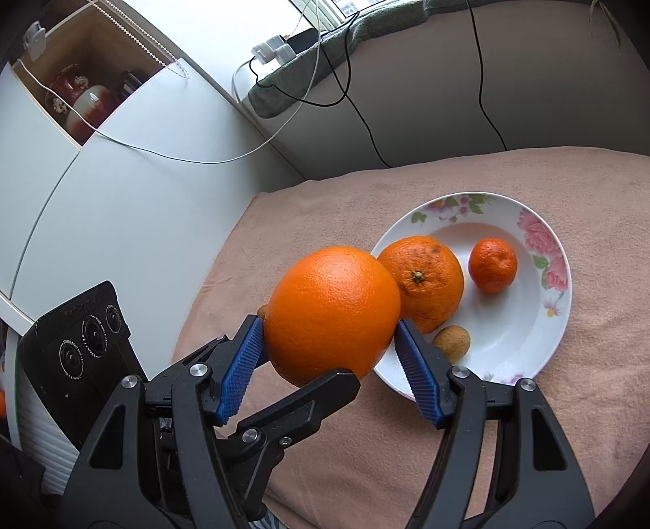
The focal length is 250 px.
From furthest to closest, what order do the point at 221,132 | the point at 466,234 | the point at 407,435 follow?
the point at 221,132 > the point at 466,234 > the point at 407,435

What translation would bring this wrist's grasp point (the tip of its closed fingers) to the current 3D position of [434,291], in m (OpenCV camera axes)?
(0.069, -0.014, 0.021)

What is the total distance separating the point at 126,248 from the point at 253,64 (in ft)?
1.663

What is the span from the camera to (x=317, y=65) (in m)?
0.329

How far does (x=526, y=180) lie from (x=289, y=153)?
0.529 meters

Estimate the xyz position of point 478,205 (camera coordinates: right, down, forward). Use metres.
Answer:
(0.134, -0.045, 0.187)

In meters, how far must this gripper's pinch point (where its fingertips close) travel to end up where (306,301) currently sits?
0.036

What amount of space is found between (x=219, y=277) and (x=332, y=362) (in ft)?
1.382

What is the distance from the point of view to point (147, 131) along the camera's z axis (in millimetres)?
349

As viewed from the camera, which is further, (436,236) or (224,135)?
(224,135)

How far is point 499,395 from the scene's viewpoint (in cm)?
6.1

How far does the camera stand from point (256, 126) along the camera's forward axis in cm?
54.0

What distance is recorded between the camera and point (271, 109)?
46.5cm

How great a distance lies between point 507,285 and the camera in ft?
0.485

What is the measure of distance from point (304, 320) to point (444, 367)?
2.25 inches

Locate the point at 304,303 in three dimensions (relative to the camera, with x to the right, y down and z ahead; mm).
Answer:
(-9, 19, 100)

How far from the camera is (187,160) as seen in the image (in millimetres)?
425

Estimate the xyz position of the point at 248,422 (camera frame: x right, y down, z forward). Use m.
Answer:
(-0.031, 0.064, 0.079)

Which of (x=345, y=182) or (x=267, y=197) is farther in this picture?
(x=267, y=197)

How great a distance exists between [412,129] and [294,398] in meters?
0.442

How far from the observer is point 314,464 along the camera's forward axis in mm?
168

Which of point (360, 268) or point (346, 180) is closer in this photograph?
point (360, 268)

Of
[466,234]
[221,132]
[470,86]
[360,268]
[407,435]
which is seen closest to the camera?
[360,268]

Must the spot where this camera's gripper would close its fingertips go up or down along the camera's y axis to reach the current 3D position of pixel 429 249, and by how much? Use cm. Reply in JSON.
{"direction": "up", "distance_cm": 4.2}

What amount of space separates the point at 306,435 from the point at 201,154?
532mm

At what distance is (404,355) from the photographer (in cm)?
10.0

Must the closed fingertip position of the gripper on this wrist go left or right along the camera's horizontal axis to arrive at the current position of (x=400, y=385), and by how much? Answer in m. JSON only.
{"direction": "right", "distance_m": 0.050}
